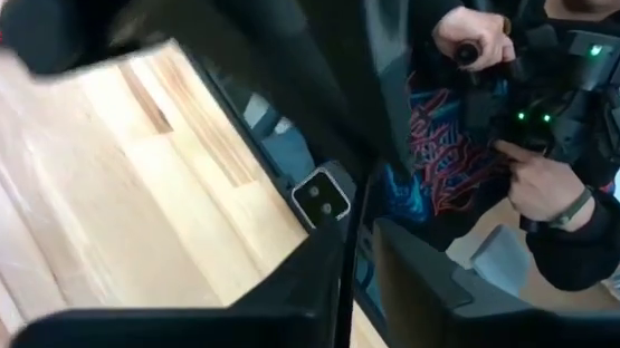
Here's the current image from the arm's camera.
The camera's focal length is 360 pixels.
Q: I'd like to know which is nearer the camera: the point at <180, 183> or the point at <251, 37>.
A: The point at <251, 37>
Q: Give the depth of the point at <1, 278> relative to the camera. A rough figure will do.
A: 7 inches
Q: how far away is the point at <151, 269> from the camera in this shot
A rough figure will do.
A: 9 inches
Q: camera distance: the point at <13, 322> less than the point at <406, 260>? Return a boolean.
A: False
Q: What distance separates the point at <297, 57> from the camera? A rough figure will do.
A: 3 inches
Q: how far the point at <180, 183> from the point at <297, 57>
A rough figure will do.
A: 8 inches
